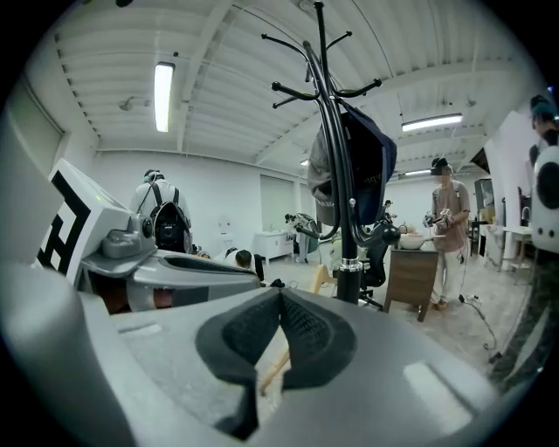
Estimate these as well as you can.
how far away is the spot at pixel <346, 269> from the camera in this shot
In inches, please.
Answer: It's 9.5in away.
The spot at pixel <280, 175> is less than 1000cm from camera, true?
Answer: yes
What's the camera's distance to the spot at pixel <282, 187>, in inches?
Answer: That's 166.9in.
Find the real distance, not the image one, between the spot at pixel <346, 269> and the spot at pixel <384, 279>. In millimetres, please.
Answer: I'd say 1460mm.
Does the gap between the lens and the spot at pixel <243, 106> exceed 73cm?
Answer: yes
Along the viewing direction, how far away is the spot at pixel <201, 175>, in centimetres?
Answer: 272.3cm from the camera.
